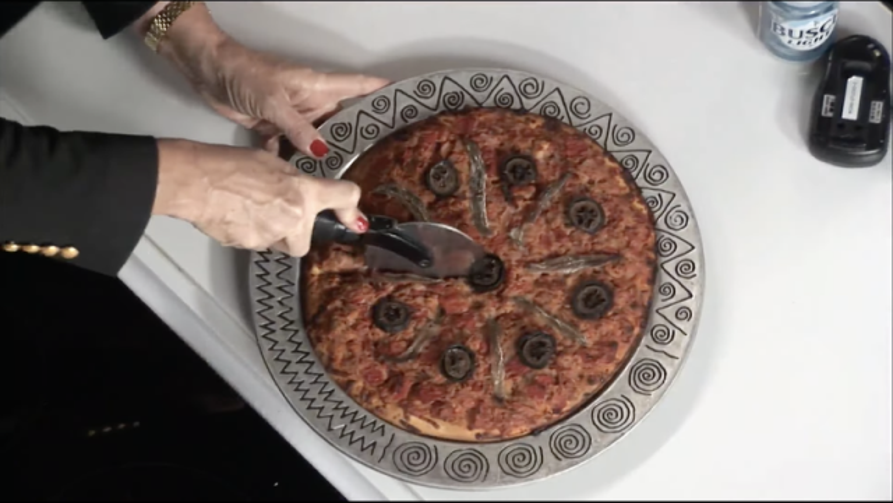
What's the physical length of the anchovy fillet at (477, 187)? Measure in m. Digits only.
0.080
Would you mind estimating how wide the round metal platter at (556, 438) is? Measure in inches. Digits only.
14.4
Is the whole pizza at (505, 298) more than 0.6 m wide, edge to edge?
no
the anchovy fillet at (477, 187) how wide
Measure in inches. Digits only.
0.6
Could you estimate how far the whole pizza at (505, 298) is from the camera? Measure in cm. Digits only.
119.2
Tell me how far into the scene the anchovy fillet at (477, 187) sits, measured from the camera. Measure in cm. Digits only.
121.1
